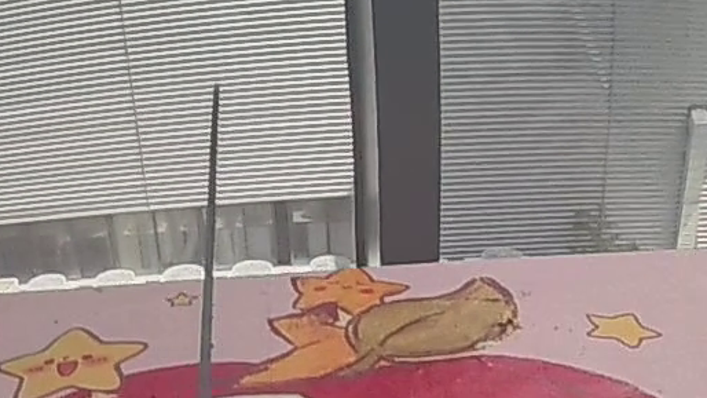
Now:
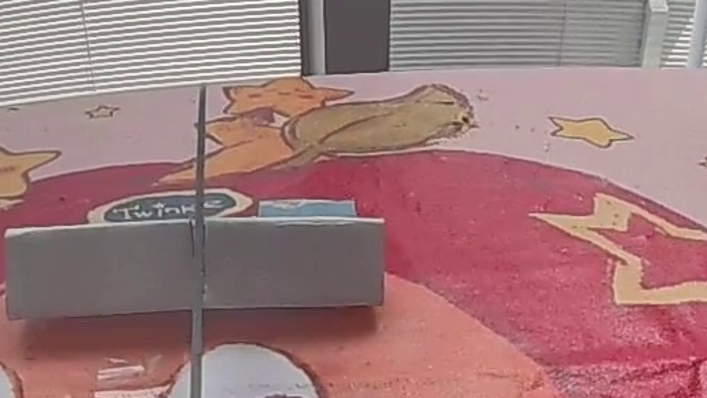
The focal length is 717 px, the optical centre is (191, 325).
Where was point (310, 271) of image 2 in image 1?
out of view
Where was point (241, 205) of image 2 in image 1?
out of view
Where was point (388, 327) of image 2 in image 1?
out of view
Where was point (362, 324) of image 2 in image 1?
out of view
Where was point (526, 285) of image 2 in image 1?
out of view
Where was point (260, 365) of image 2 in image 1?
out of view
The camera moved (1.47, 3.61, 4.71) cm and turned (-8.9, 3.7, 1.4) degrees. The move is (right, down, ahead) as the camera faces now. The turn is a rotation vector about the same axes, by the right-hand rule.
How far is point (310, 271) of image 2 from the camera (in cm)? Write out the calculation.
In image 1: out of view, so can't triangulate
Depth by eye ≈ 20.7 cm
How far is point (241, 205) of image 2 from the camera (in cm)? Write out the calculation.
In image 1: out of view, so can't triangulate
Depth by eye ≈ 28.2 cm
